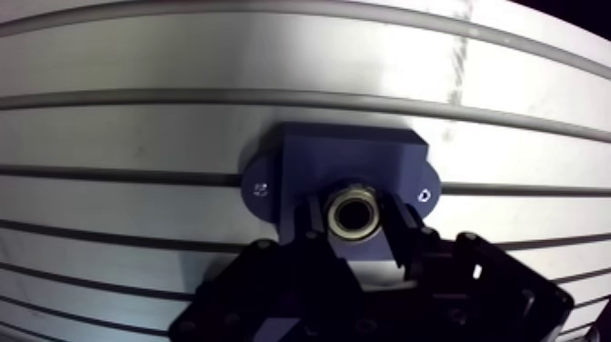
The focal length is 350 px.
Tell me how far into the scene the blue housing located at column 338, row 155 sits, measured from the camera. 17.4 centimeters.
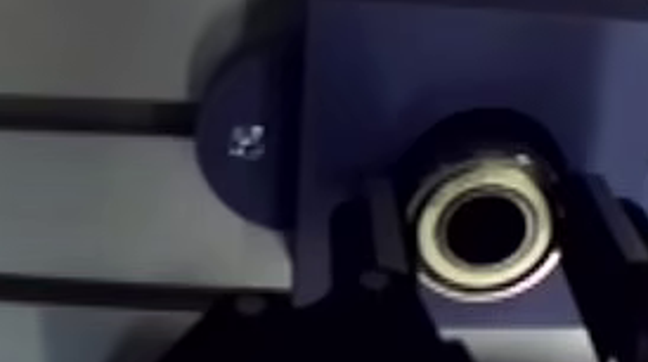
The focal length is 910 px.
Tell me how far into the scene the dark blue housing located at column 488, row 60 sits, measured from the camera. 17.2 centimeters.
